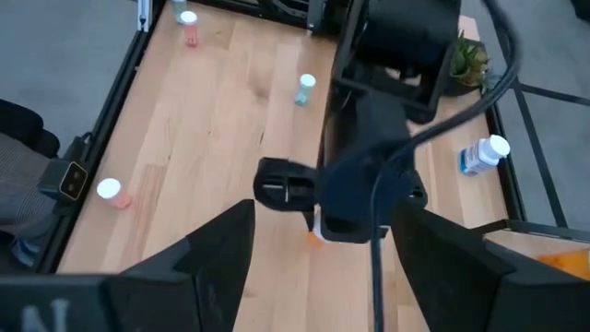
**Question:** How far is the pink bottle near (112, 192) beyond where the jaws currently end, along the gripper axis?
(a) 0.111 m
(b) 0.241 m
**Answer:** b

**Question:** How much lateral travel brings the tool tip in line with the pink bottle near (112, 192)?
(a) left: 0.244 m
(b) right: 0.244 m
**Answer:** a

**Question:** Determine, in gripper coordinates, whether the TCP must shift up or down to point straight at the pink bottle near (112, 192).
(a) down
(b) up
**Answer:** a

